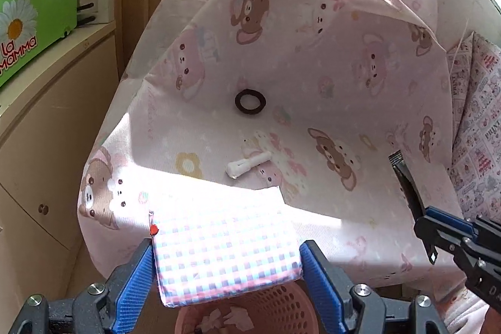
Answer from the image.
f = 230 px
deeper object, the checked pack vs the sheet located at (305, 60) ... The sheet.
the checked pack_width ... 0.049 m.
